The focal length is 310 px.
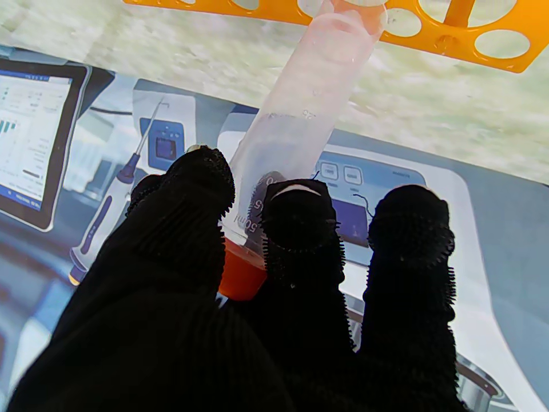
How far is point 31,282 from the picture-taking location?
23.22 inches

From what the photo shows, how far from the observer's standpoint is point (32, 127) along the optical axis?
0.676m

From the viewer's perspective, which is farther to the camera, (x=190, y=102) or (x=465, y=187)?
(x=190, y=102)

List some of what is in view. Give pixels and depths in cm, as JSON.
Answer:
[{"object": "capped test tube", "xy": [302, 109], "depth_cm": 13.3}]

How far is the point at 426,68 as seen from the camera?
223mm

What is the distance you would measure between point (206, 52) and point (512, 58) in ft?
0.856

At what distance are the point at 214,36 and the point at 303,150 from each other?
218 millimetres

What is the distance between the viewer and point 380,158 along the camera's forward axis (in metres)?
0.519

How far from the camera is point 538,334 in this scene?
0.438 meters

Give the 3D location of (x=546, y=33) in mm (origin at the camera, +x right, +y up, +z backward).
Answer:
(134, 85, -164)

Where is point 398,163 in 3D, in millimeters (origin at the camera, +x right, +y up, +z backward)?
(192, 67, -512)

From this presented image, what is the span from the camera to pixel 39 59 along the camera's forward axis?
0.713m

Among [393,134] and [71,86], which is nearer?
[393,134]

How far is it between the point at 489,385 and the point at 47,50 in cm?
91.2

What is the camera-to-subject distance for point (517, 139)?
269 millimetres

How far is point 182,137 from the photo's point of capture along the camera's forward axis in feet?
1.940

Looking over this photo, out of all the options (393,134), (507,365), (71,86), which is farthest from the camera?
(71,86)

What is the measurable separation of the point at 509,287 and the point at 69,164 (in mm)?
807
